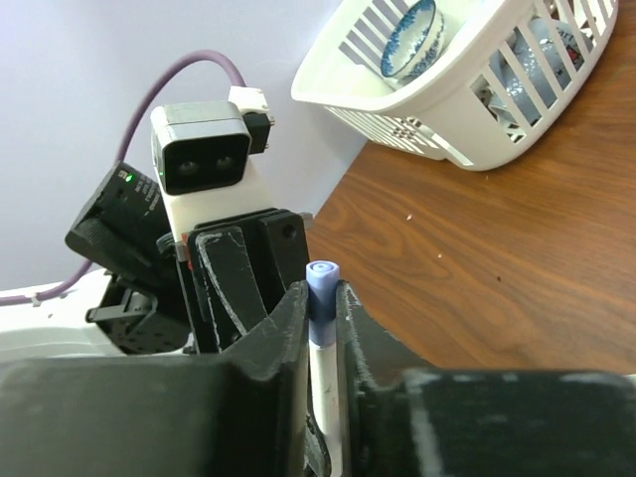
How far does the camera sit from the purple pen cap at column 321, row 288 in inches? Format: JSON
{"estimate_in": 5.5}
